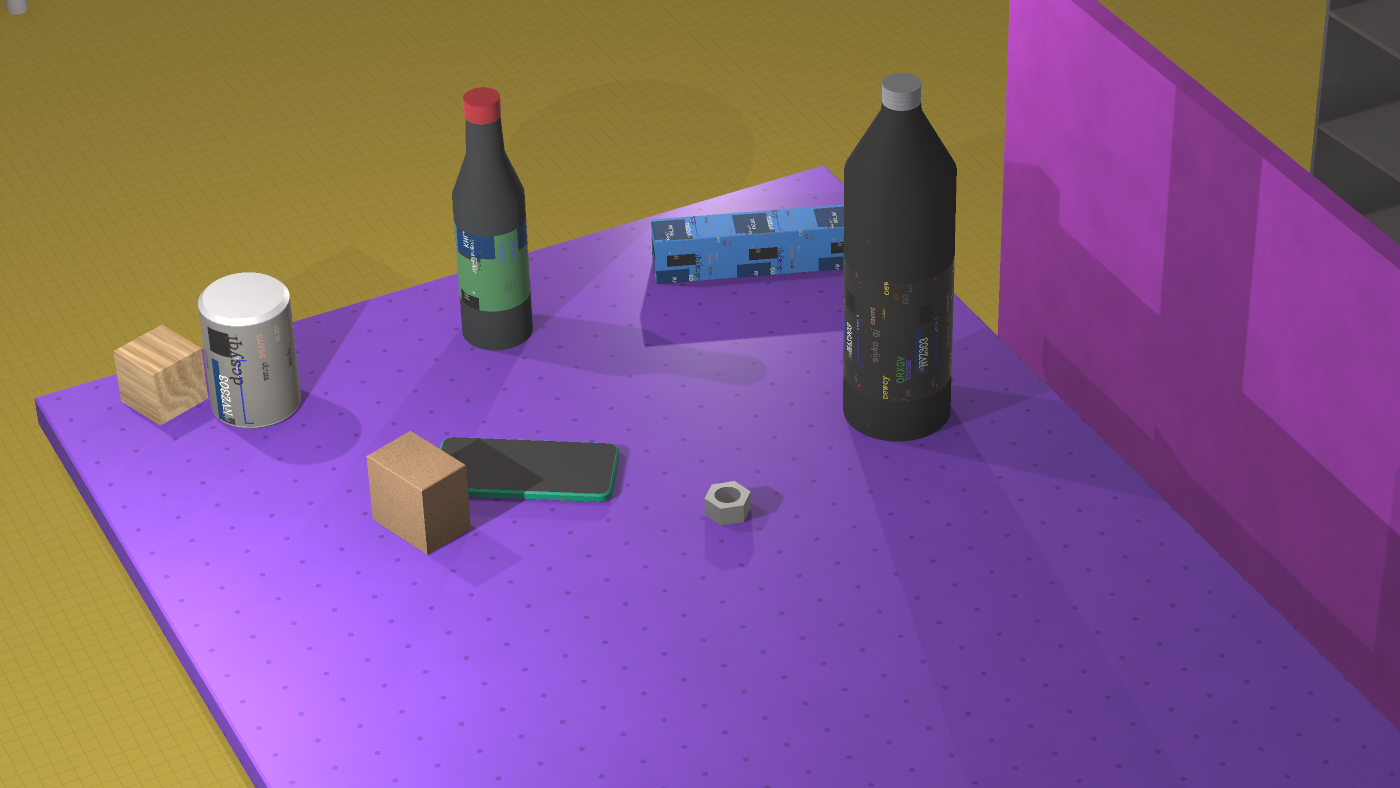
Query: 390 cm — is the surface at (213, 566) closer than that to the camera?
Result: Yes
Query: What is the Euclidean distance between the box at pixel (419, 492) and the block at pixel (161, 374), in cm?
Result: 29 cm
Query: Looking at this photo, what's the depth of the block at pixel (161, 374), in cm?
Result: 279 cm
Query: Please report the distance between the lens and the box at pixel (419, 492). [cm]
Result: 264 cm
Query: I want to know how far the phone at pixel (536, 468) is from the camera. [cm]
Result: 274 cm
Query: What is the depth value of the can at pixel (249, 350), in cm?
Result: 276 cm
